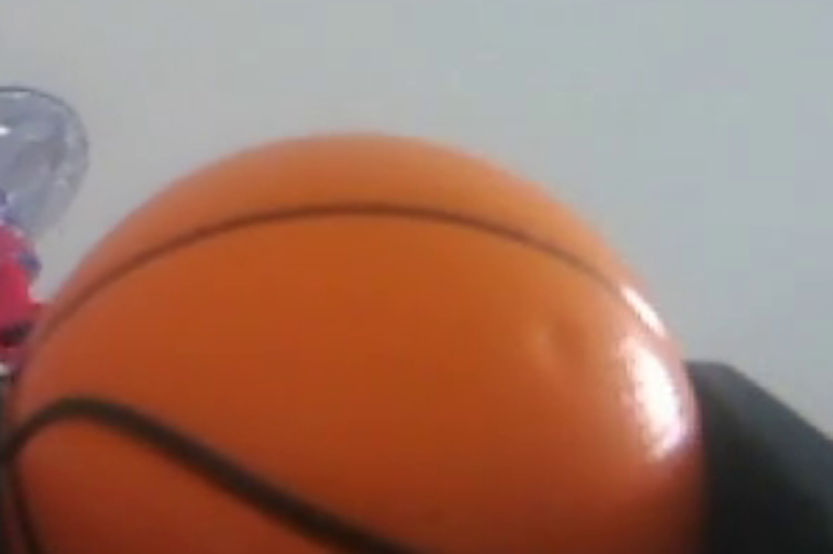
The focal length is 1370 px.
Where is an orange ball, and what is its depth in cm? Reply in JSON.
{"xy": [352, 483], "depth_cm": 9.5}
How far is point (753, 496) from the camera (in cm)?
9.7
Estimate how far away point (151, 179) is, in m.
0.225
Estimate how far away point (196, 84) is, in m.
0.214
